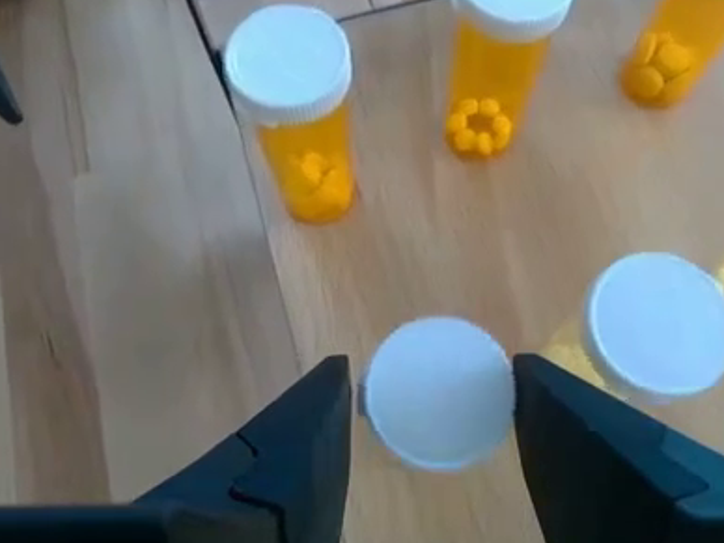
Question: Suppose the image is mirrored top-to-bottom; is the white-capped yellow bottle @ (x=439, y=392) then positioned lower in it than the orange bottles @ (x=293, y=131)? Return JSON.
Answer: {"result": "no"}

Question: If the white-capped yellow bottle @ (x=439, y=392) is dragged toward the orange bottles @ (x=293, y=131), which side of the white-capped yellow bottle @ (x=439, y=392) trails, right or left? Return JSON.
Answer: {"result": "right"}

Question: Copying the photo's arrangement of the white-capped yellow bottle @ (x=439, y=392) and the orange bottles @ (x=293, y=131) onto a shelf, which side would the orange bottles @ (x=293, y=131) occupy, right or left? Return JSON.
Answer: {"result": "left"}

